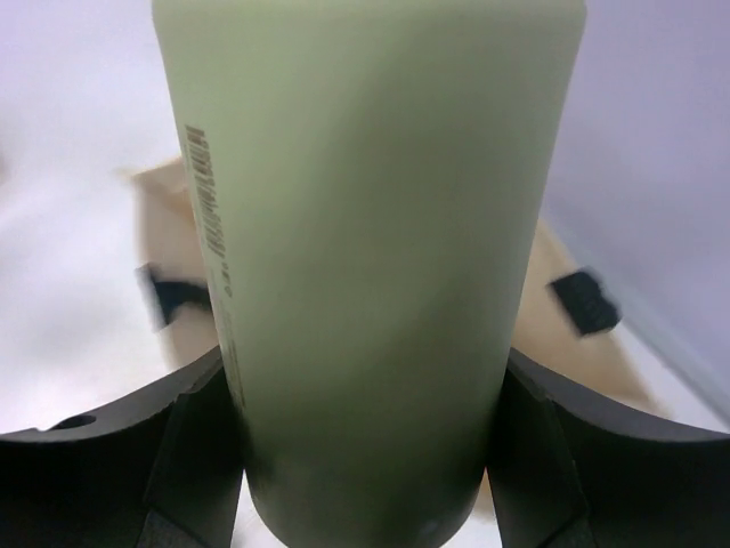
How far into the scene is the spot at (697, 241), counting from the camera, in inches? Estimated at 15.6 inches.
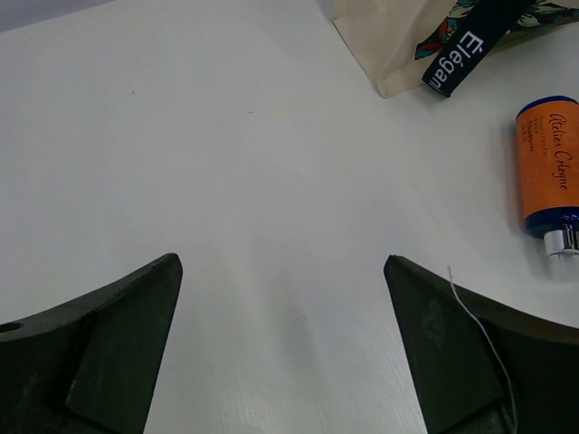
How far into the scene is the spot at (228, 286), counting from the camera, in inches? Estimated at 13.9 inches.
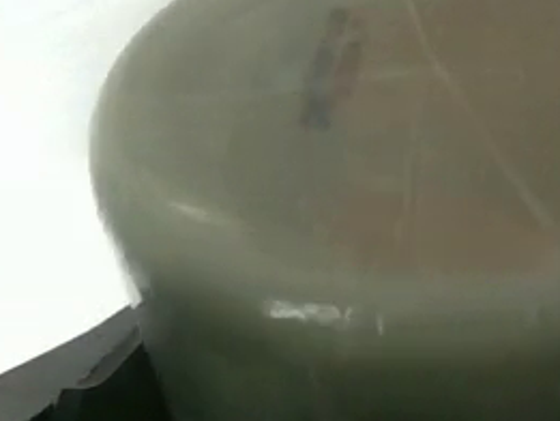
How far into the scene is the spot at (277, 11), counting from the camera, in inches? Estimated at 5.2 inches.
